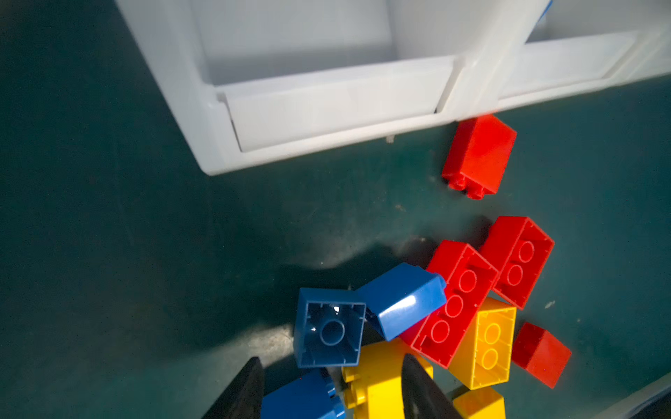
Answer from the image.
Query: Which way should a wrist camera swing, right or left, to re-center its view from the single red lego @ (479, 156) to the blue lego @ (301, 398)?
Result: left
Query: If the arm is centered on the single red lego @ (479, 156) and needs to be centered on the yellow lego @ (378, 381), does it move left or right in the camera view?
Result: left
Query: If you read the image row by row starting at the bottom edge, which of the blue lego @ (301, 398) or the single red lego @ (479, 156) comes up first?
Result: the blue lego
